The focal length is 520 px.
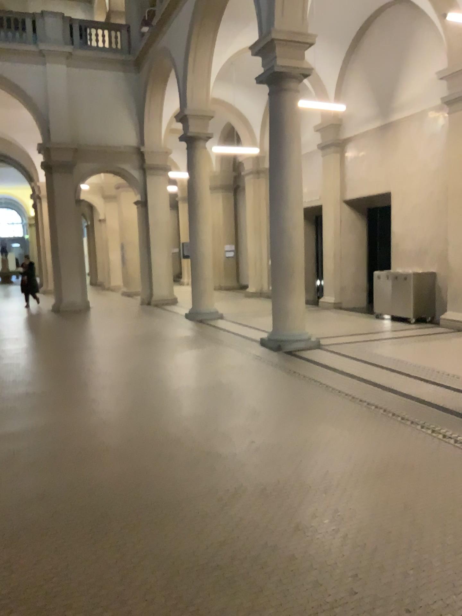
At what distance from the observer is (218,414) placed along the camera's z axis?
498 centimetres

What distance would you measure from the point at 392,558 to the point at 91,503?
6.03 ft

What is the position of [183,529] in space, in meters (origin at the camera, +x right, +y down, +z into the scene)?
(-0.27, 1.30, 2.95)

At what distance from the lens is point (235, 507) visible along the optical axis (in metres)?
3.18

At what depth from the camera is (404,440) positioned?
13.8 feet

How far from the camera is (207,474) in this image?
367 cm

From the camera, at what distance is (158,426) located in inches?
185

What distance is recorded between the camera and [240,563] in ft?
8.61

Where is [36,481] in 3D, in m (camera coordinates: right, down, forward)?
(-1.37, 1.27, 3.64)

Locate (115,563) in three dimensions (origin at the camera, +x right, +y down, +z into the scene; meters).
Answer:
(-0.59, 1.35, 2.66)

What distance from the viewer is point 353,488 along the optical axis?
11.1 ft

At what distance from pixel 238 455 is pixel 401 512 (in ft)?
4.37

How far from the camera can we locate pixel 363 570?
8.33ft

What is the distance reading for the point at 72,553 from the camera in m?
2.76
